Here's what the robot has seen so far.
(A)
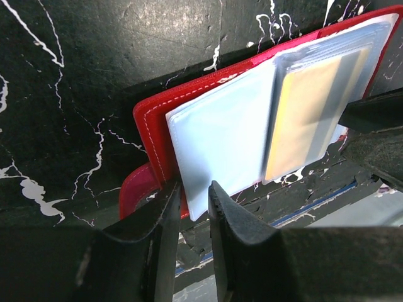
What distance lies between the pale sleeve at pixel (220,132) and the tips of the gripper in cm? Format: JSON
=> {"estimate_cm": 4.0}
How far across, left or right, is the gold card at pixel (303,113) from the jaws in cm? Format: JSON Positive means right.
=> {"right_cm": 6.5}
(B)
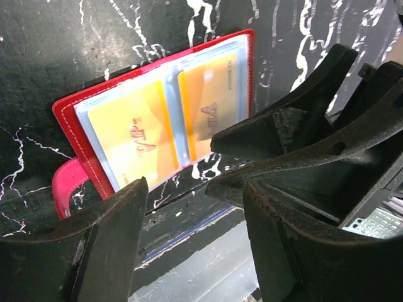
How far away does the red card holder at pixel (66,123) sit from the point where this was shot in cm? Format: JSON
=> {"estimate_cm": 14.4}
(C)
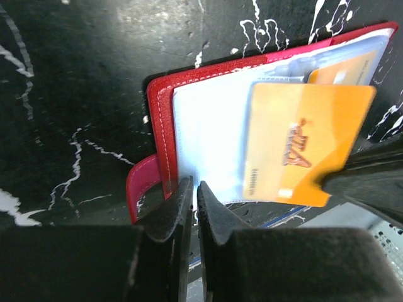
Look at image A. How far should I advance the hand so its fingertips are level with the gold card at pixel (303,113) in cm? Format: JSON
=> {"estimate_cm": 3.1}
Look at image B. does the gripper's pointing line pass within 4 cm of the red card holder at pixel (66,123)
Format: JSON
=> {"estimate": false}
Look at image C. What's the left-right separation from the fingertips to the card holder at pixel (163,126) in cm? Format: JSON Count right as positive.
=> {"right_cm": -1.4}
